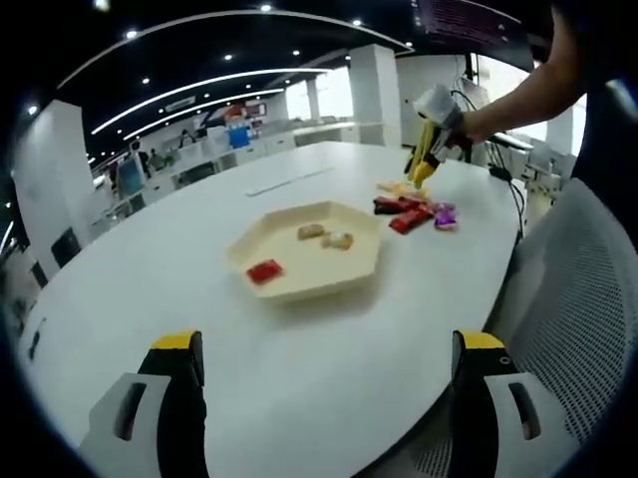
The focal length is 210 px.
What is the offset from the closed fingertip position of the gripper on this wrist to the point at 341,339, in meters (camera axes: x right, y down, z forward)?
(0.017, 0.040, 0.061)

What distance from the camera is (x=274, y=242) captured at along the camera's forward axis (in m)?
0.328

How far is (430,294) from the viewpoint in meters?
0.212

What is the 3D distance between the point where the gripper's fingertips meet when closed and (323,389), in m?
0.073

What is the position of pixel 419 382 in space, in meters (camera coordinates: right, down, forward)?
(0.077, 0.116, 0.135)

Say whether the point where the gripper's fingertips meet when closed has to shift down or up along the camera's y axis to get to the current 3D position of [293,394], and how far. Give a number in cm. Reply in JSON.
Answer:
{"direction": "down", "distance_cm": 7.5}

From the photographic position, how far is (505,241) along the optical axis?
262 millimetres

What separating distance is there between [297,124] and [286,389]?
4776 mm

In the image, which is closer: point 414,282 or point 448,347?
point 448,347

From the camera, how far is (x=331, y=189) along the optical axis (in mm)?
513

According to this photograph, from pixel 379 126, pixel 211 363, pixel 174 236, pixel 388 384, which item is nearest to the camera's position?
pixel 388 384

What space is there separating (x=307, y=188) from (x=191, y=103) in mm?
6603

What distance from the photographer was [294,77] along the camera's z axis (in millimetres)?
4951

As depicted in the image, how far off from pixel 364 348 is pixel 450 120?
39.2 cm

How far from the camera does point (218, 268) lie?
298mm

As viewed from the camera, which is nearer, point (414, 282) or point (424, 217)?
point (414, 282)

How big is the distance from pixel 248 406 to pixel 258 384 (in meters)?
0.024

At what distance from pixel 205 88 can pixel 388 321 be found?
668.8 cm

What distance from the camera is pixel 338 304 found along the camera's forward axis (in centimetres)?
22.1

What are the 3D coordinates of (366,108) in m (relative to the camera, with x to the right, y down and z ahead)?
(0.825, -2.808, 3.665)

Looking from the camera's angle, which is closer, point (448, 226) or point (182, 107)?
point (448, 226)

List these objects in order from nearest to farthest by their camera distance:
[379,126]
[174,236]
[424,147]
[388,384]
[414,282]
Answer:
1. [388,384]
2. [414,282]
3. [424,147]
4. [174,236]
5. [379,126]

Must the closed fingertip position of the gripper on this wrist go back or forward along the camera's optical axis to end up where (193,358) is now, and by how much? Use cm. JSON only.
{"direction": "back", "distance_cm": 6.0}

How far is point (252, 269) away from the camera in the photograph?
0.256 metres

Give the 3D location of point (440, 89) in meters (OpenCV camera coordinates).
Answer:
(0.200, -0.272, 0.256)

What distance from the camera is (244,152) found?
218.2 centimetres

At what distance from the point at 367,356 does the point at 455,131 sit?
39.4 centimetres
